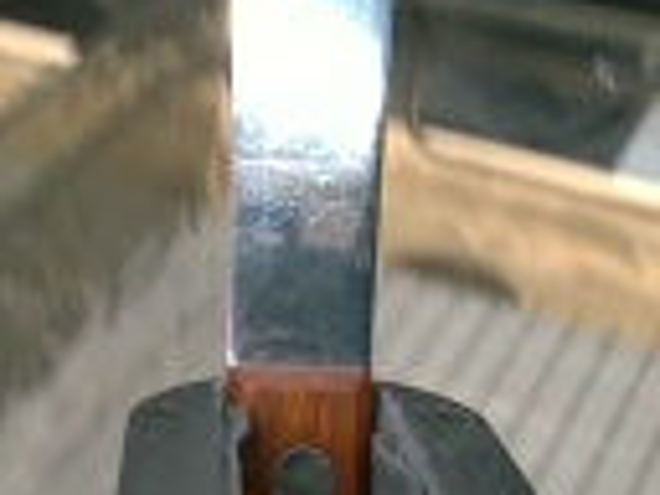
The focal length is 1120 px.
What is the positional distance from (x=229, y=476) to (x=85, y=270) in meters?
0.17

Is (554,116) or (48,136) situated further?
(554,116)

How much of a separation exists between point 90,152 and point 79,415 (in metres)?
0.07

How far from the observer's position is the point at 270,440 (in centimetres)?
9.2

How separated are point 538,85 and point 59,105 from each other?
0.376ft

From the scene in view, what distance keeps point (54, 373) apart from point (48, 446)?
20mm

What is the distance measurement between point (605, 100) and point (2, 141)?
140 millimetres

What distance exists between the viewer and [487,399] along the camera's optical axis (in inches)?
10.96

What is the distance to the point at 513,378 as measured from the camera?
28.4cm

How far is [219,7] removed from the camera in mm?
304

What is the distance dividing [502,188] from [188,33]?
93mm

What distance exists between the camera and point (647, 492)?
258 mm

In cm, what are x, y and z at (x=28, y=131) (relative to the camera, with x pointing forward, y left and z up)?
(25.3, 6.9, 2.6)

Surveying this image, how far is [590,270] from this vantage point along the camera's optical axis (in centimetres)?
30.0

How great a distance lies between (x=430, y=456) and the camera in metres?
0.09

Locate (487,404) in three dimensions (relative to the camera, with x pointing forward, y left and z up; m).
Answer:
(0.276, -0.037, -0.039)

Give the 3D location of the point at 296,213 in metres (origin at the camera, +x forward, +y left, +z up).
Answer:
(0.090, 0.003, 0.002)

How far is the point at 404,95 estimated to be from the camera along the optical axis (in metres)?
0.30

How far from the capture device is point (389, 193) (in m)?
0.32
